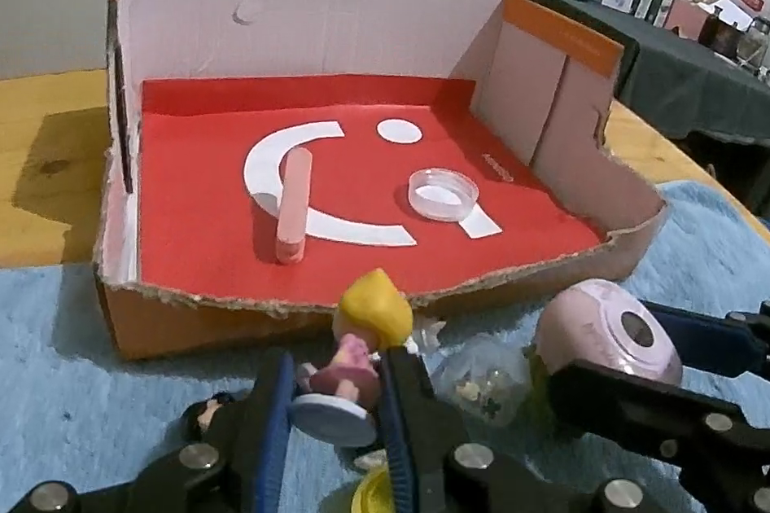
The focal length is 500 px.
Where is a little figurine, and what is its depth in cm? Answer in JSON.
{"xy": [372, 319], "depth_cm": 12.6}
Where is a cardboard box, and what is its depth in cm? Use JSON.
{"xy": [530, 73], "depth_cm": 33.2}
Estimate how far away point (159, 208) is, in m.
0.251
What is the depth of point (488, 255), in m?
0.252
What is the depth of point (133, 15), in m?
0.274
